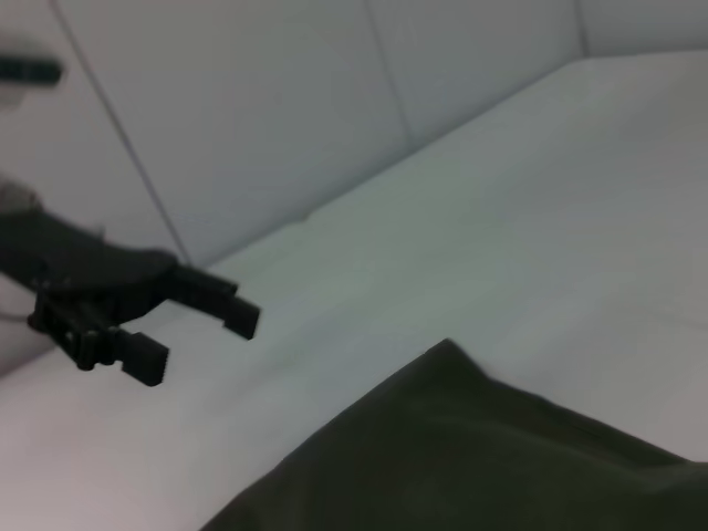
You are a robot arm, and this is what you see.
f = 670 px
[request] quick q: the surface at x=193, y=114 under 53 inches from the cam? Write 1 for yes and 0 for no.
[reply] 1
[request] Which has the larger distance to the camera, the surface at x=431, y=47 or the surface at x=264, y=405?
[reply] the surface at x=431, y=47
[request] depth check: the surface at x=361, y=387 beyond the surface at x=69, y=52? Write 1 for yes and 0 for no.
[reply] 0
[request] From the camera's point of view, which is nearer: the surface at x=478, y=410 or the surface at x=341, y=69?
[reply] the surface at x=478, y=410
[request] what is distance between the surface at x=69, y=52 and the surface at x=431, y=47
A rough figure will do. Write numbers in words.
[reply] twenty inches
